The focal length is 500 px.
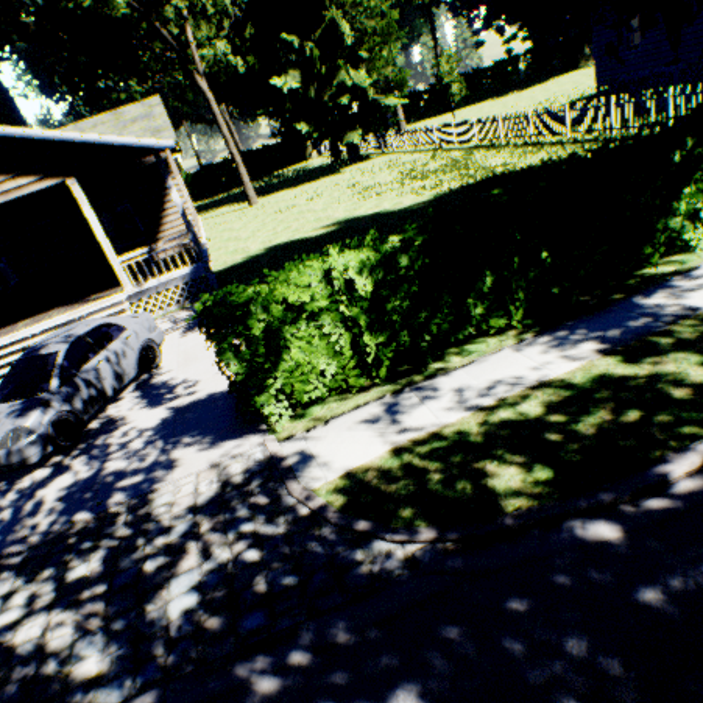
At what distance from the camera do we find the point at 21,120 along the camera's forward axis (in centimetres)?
3574

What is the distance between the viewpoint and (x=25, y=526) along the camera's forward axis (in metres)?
7.24

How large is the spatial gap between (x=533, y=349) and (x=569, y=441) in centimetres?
221

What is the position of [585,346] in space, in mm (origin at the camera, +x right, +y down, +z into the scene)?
(3243, -39, 7065)

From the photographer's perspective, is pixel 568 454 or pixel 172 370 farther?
pixel 172 370

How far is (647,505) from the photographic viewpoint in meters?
4.55

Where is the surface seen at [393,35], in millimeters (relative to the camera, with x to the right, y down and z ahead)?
(2756, -21058, 35599)

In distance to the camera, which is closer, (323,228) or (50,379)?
(50,379)

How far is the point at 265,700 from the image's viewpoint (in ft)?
12.5

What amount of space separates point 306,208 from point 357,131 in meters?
12.2

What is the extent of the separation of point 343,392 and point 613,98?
1763 cm

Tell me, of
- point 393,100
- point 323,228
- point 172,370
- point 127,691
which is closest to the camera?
point 127,691

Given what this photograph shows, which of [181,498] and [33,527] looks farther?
[33,527]

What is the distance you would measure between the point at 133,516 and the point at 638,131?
10082 millimetres

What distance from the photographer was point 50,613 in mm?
5317

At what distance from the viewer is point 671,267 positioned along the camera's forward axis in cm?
869

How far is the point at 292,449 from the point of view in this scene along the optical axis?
6868 mm

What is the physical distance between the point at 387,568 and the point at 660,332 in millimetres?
4931

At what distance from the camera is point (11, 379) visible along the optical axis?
9.71 metres

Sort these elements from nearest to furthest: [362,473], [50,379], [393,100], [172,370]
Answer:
[362,473] → [50,379] → [172,370] → [393,100]

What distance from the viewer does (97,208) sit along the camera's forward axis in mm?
19245

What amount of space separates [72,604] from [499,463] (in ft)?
16.6

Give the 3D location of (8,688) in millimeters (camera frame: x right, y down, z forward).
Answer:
(-3401, 3336, 4575)
